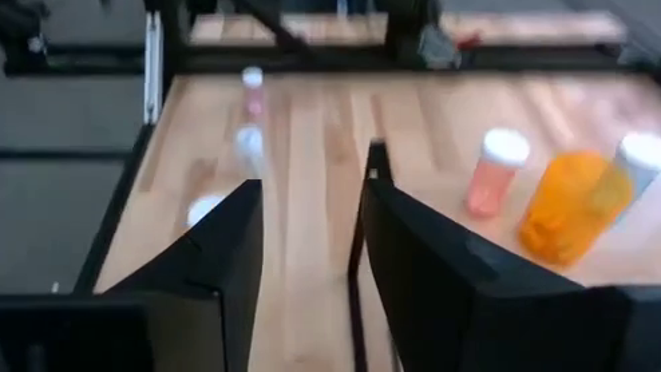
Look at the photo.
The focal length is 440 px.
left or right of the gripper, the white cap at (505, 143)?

Right, that's it.

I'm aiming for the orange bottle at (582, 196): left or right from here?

Looks like right.

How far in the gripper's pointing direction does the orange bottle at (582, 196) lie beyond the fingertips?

11.3 centimetres along the approach axis.

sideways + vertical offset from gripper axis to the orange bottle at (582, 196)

It's 15.5 centimetres to the right and 6.3 centimetres down in the gripper's frame.

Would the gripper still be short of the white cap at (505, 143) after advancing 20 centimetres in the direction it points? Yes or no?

No.

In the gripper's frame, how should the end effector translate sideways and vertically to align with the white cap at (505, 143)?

To line the gripper up with the white cap at (505, 143) in its own frame, it should move 12.7 centimetres to the right and 4.7 centimetres down.

